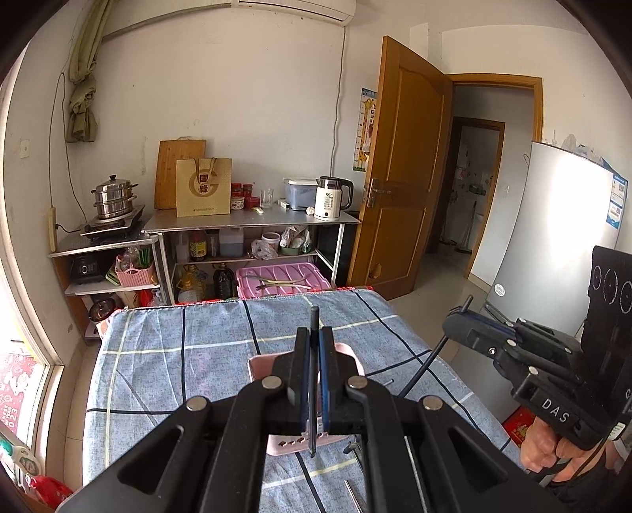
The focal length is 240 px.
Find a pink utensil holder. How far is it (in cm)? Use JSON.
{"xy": [260, 366], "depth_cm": 31.1}
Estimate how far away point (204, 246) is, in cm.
144.5
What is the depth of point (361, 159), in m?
1.727
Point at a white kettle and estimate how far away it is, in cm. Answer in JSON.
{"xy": [328, 207], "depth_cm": 131.3}
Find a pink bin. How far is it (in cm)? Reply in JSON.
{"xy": [306, 273], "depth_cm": 159.6}
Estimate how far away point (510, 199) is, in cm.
192.9
